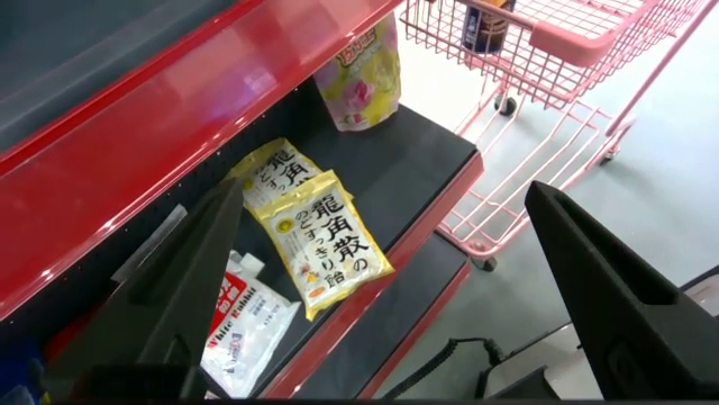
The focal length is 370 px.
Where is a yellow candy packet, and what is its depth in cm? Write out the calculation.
Position in the image: (330, 252)
Edges: (284, 264), (359, 219)
Apparent span = √((359 - 284)² + (264 - 219)²) = 87 px
True span ≈ 12.4 cm
Distance = focal length · true span / apparent span = 370 · 12.4 / 87 = 52.7 cm
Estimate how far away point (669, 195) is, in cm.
109.7
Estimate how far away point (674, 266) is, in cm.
100.1
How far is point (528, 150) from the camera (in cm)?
116.5
